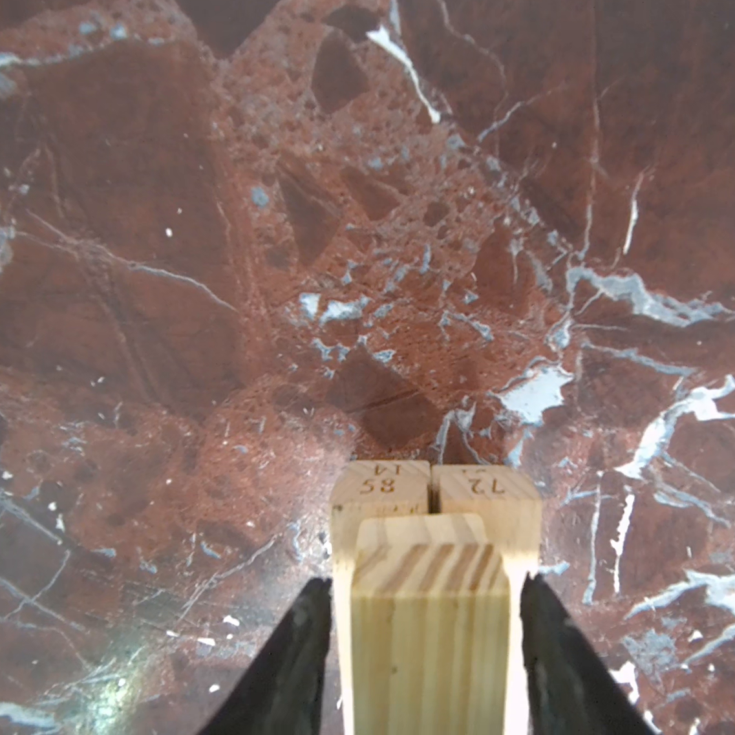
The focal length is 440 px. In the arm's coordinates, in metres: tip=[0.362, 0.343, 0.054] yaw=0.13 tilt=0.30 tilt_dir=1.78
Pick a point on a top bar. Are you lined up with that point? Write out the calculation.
Top bar: at (431, 637)
Spot straight below the gripper: (416, 599)
Gap right in the picture ≈ 0.003 m
Gap up in the picture ≈ 0.006 m, after correcting for the viewing angle (in raw pixels, the point is below the landing spot)
Picture right, in the arm's axes = (cos(yaw), sin(yaw)) = (cos(0.13), sin(0.13)) = (0.992, 0.130)
Picture up, in the arm's axes = (-sin(yaw), cos(yaw)) = (-0.130, 0.992)
Move = gap right × picture right + gap up × picture up = 0.003 × (0.992, 0.130) + 0.006 × (-0.130, 0.992) = (0.002, 0.006) m
Goal = tip + move = (0.362, 0.343) + (0.002, 0.006) = (0.364, 0.349) m
Distance to move = √(0.002² + 0.006²) = 0.006 m
Lined up (within 0.02 m)? 0.006 < 0.02, so yes
